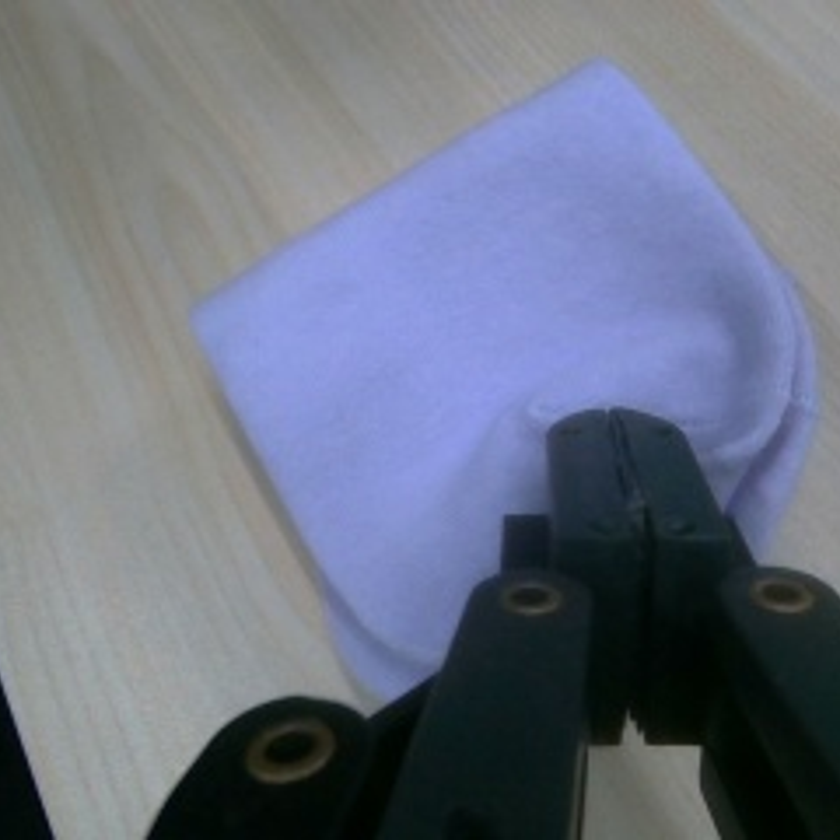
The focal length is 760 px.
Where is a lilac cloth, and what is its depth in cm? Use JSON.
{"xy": [498, 351], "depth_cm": 11.0}
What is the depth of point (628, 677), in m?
0.073
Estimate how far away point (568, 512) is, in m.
0.076
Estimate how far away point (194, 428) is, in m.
0.146
